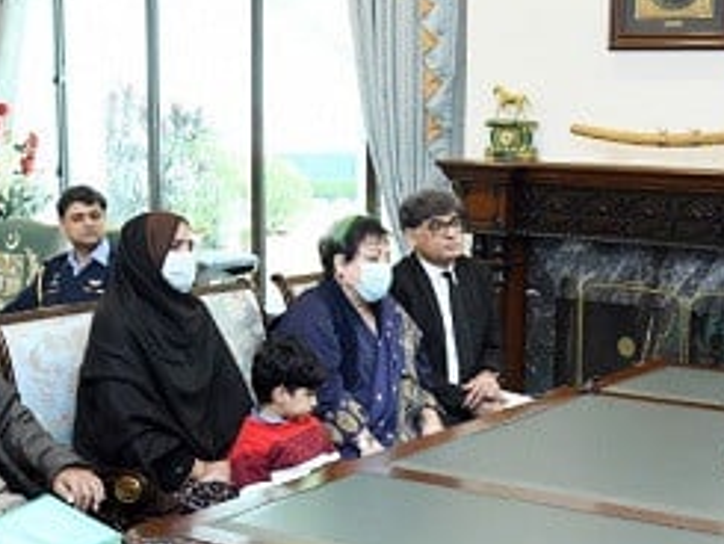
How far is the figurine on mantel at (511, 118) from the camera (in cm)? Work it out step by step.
Edge pixels: (511, 88), (511, 162)
Physical size ≈ 27.9 cm
Size in pixels = 162 - 88 = 74 px
Focal length ≈ 1520 px
Depth = focal length · physical size / size in pixels = 1520 · 27.9 / 74 = 573.1 cm
